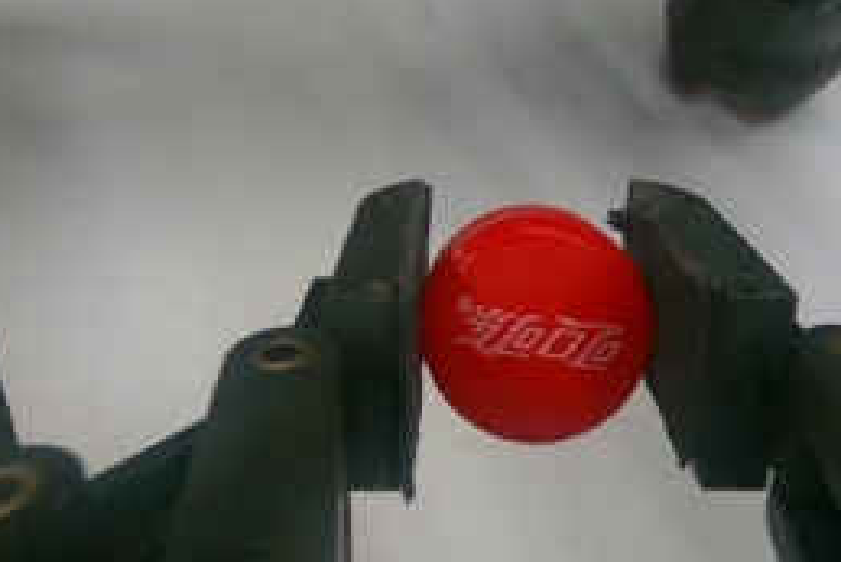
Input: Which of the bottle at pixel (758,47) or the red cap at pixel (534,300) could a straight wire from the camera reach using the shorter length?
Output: the red cap
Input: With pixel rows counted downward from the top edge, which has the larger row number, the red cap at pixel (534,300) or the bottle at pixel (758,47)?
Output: the red cap
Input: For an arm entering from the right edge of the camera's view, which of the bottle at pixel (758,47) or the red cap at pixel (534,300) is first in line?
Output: the bottle
